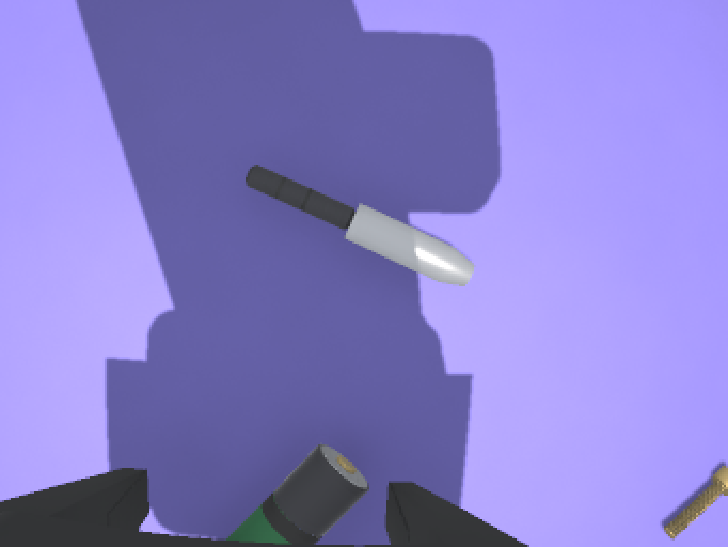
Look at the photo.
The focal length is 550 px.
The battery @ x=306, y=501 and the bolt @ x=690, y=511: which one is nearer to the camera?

The battery.

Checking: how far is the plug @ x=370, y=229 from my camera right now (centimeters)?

About 13.9 cm.

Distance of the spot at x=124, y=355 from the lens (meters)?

About 0.143 m.

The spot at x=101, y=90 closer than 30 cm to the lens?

Yes.

